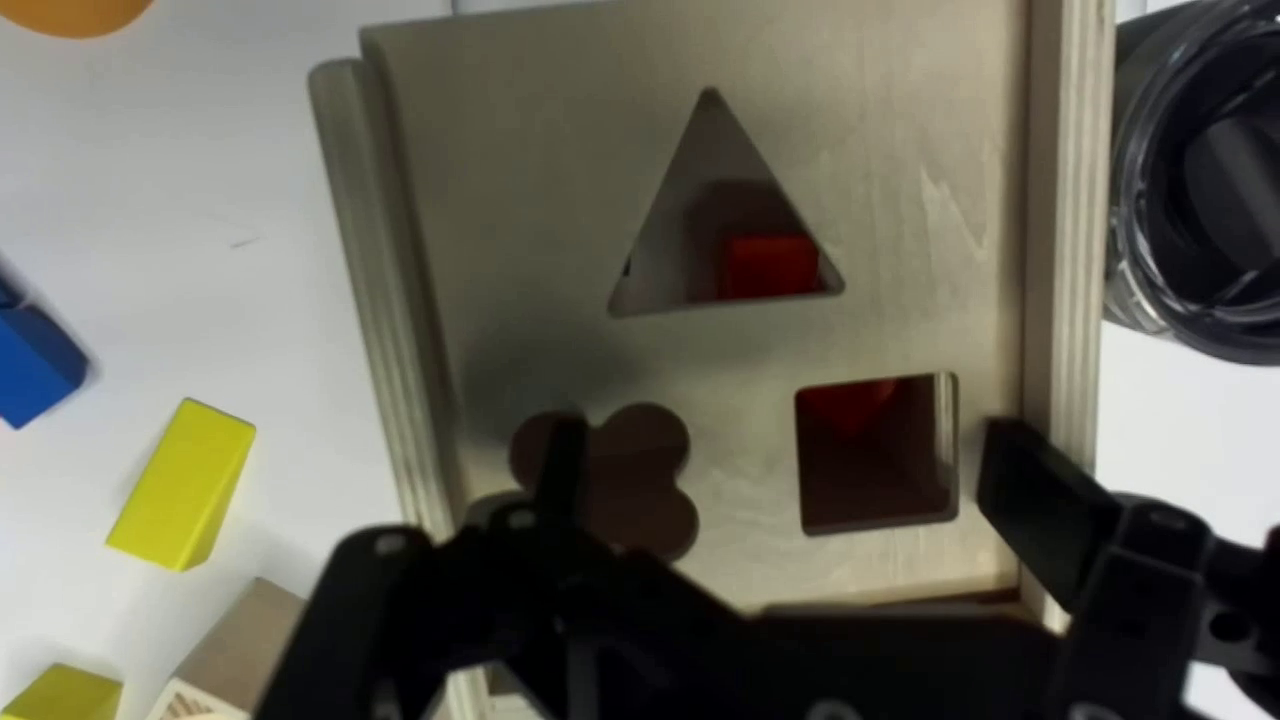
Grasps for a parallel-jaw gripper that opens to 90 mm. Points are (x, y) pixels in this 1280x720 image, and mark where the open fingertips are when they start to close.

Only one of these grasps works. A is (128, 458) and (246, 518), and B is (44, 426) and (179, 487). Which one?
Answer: A

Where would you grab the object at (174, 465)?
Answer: [[120, 461], [254, 513]]

